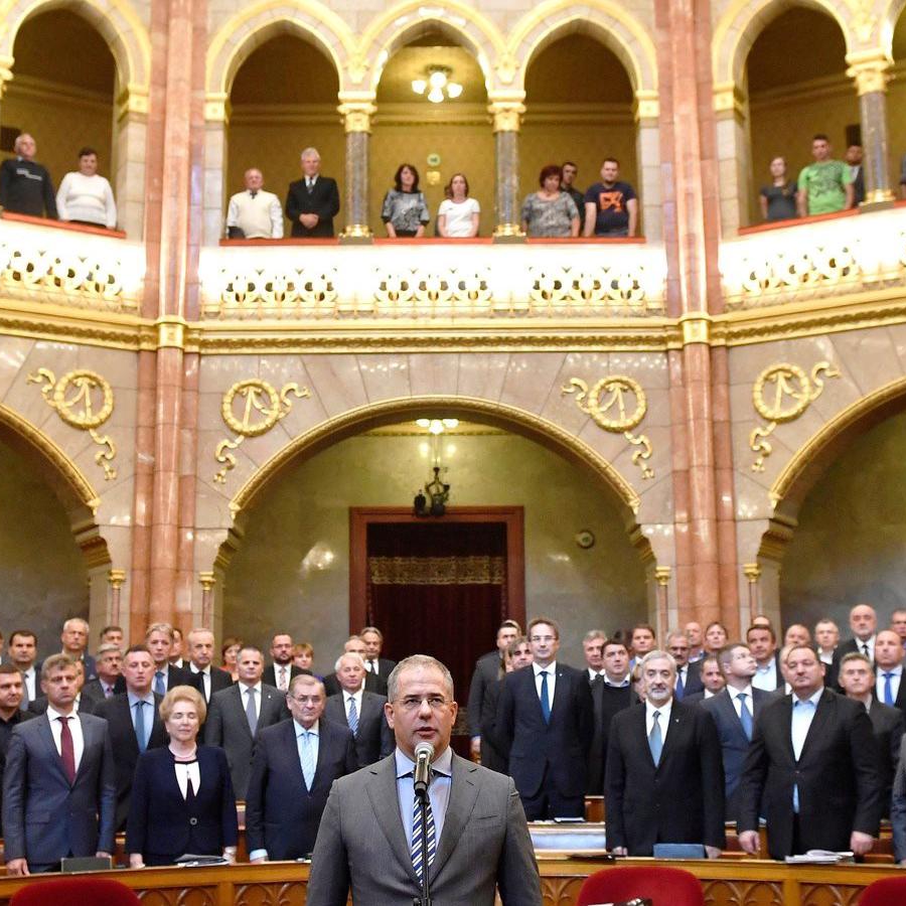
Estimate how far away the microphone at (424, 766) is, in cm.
310.0
